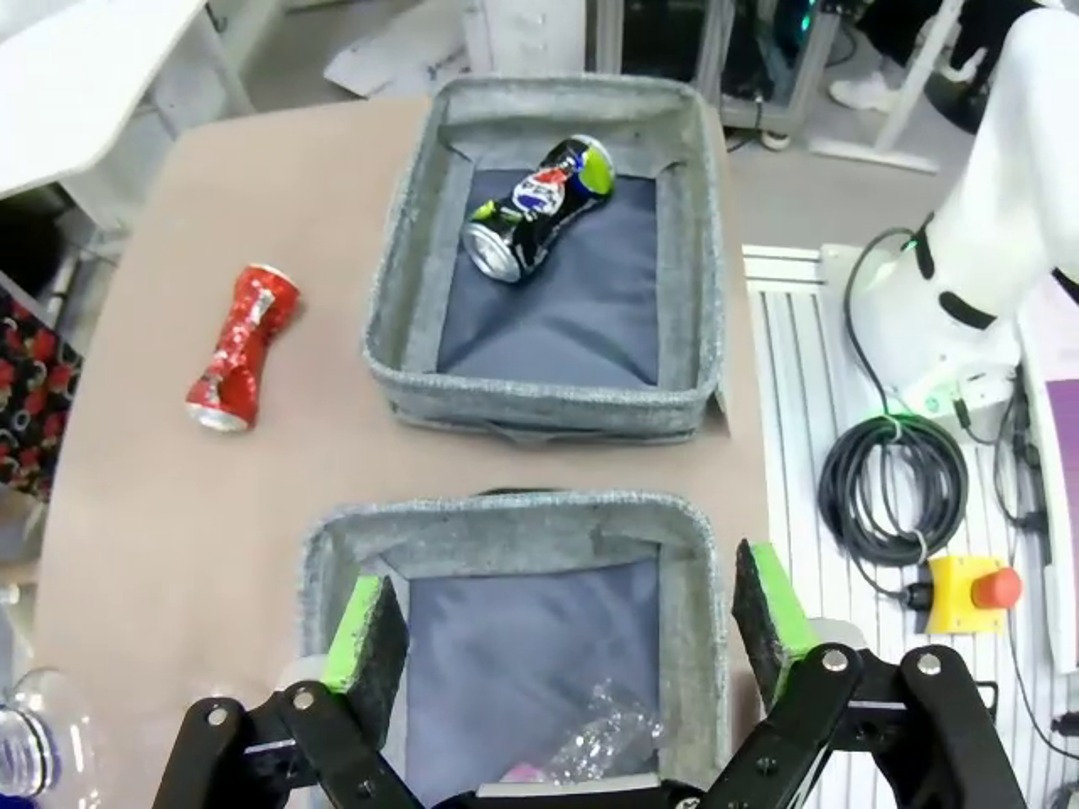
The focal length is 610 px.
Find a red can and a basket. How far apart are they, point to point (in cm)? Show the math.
Red can: pixel (245, 346), depth ≈ 41.5 cm
Basket: pixel (540, 403), depth ≈ 35.9 cm
Offset in the image plane ≈ 22.2 cm
Depth offset = 41.5 - 35.9 = 5.6 cm
Distance = √(offset in the image plane² + depth offset²) = √(22.2² + 5.6²) = 22.9 cm
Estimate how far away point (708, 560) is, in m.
0.289
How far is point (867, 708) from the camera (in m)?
0.089
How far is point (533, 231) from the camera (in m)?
0.440
